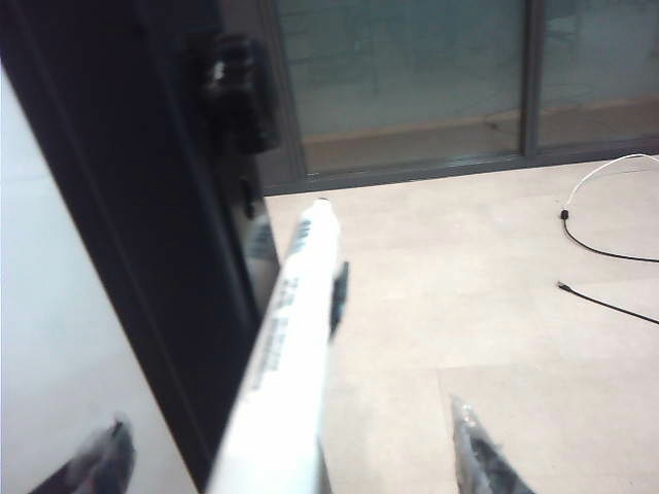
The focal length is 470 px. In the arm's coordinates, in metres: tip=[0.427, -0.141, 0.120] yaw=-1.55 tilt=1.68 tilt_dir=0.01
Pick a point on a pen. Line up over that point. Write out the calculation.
Pen: at (293, 320)
Spot straight below the gripper: (291, 427)
Error right in the picture ≈ 0.003 m
Error up in the picture ≈ 0.007 m
Picture right, in the arm's axes = (cos(yaw), sin(yaw)) = (cos(-1.55), sin(-1.55)) = (0.021, -1.000)
Picture up, in the arm's axes = (-sin(yaw), cos(yaw)) = (1.000, 0.021)
Move = error right * picture right + error up * picture up = 0.003 * (0.021, -1.000) + 0.007 * (1.000, 0.021) = (0.007, -0.003) m
Goal = tip + move = (0.427, -0.141) + (0.007, -0.003) = (0.434, -0.144) m
Distance to move = sqrt(0.007^2 + (-0.003)^2) = 0.008 m
Lined up before moving (within 0.02 m)? 0.008 < 0.02, so yes
